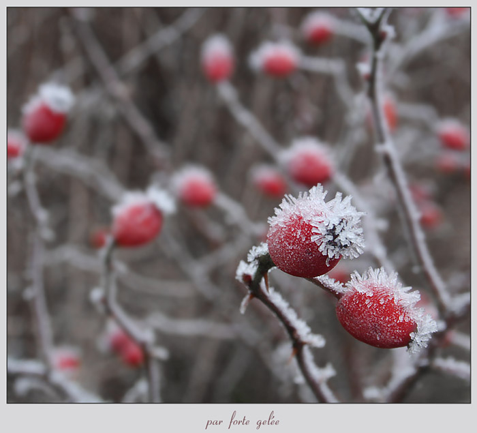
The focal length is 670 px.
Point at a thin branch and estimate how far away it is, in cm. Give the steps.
Position in the image: (396, 167)
Edges: (362, 16), (441, 312)
Size in the image = √((441 − 362)² + (312 − 16)²) = 306 px
Real size ≈ 6.4 cm
Depth = focal length × real size / size in the image = 670 × 6.4 / 306 = 14.0 cm
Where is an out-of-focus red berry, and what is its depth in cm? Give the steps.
Position in the image: (47, 113)
Edges: (31, 143), (61, 86)
Size in the image = √((61 − 31)² + (143 − 86)²) = 64 px
Real size ≈ 1.6 cm
Depth = focal length × real size / size in the image = 670 × 1.6 / 64 = 16.8 cm
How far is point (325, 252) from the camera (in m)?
0.09
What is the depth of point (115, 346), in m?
0.19
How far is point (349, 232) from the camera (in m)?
0.08
